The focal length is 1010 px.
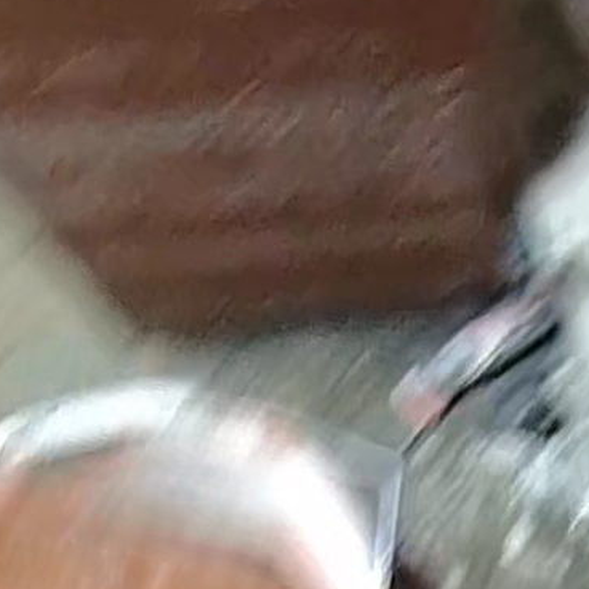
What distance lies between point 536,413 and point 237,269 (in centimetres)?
20.7

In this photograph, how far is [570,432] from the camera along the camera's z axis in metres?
0.629

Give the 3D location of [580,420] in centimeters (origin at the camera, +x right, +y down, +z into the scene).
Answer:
(17.7, 7.7, 62.9)

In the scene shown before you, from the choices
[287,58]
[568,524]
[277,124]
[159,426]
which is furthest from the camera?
[568,524]

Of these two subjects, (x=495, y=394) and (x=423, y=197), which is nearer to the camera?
(x=423, y=197)

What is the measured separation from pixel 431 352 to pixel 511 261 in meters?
0.078

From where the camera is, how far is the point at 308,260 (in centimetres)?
59.0

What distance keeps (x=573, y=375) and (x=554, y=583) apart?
0.399 ft

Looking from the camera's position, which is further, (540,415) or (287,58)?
(540,415)

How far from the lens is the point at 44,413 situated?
52.8 centimetres

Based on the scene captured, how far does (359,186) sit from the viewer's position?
52.4cm

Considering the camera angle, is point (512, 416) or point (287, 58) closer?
point (287, 58)

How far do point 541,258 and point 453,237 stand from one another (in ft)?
0.277

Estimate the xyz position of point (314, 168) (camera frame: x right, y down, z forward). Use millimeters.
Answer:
(10, -64, 507)

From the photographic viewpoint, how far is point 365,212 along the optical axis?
1.800 ft

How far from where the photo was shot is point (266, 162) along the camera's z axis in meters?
0.500

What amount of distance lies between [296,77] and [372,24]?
4.6cm

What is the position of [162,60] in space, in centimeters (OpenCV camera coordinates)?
(-5.6, -9.9, 42.3)

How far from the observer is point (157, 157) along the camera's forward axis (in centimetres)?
49.6

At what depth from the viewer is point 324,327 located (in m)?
0.663

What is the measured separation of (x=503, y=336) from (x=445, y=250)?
82 millimetres

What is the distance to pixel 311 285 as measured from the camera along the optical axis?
619mm

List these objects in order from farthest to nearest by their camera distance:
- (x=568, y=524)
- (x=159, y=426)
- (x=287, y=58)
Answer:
(x=568, y=524) > (x=159, y=426) > (x=287, y=58)
